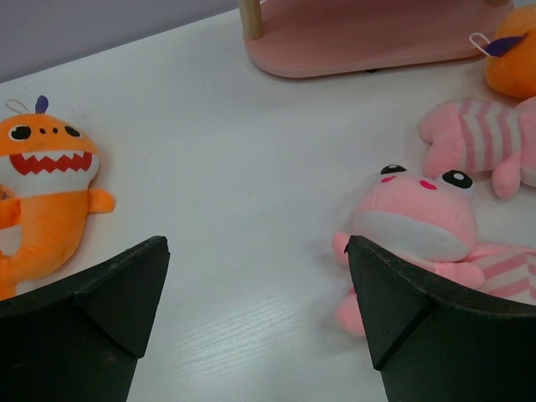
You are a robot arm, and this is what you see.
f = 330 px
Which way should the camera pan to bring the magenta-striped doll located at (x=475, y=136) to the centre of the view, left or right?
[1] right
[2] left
1
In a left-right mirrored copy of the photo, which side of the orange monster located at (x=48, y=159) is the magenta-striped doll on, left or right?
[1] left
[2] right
1
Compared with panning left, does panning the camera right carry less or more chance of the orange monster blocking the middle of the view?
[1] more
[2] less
2
